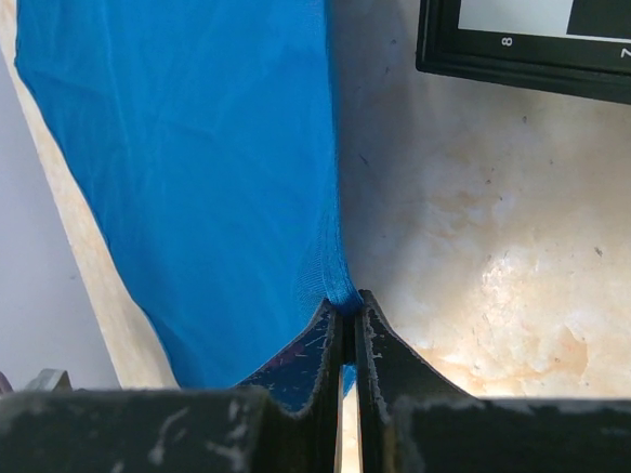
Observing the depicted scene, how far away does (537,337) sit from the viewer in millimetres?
187

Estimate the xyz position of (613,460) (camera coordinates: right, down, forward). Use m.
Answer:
(0.020, 0.015, 0.029)

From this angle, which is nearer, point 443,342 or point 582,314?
point 582,314

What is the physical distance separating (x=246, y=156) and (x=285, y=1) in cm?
10.0

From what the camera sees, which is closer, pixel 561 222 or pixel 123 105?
pixel 561 222

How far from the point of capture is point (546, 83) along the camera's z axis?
0.13 meters

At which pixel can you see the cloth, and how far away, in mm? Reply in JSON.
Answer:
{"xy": [198, 134], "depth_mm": 337}

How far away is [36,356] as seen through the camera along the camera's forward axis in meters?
0.72

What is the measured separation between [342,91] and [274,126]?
6.0cm

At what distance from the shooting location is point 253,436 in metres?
0.03

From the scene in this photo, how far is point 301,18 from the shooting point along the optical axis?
0.23 meters

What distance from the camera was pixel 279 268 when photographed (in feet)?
1.04

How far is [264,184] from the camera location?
29.7 cm

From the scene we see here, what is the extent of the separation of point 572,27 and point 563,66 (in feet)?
0.04

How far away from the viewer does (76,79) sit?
47.6 centimetres

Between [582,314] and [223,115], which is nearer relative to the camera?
[582,314]

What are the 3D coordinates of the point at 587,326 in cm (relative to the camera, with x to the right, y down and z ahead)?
(10.4, 3.5, 16.9)

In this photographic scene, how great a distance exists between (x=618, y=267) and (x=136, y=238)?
1.436 ft
